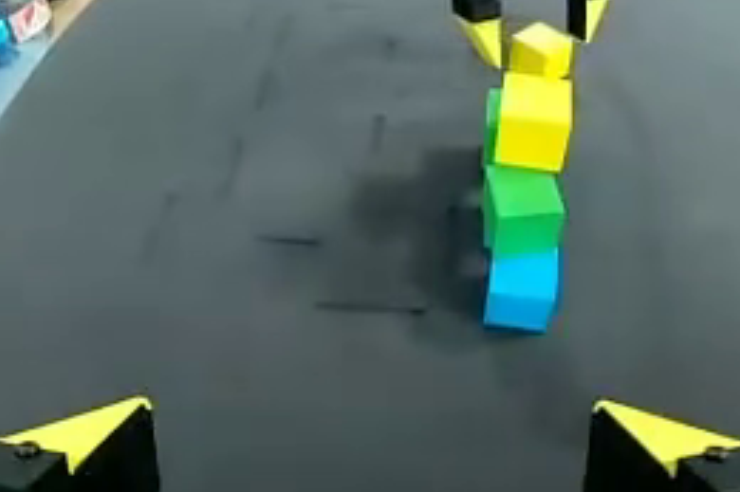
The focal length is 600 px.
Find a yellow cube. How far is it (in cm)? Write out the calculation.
Position in the image: (533, 106)
Edges: (500, 117), (571, 127)
Span in the image = √((571 - 500)² + (127 - 117)²) = 72 px
Physical span ≈ 3.0 cm
Distance from the camera = focal length · physical span / span in the image = 600 · 3.0 / 72 = 25.0 cm
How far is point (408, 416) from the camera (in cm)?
24.8
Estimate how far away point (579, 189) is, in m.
0.328
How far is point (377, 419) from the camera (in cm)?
24.8
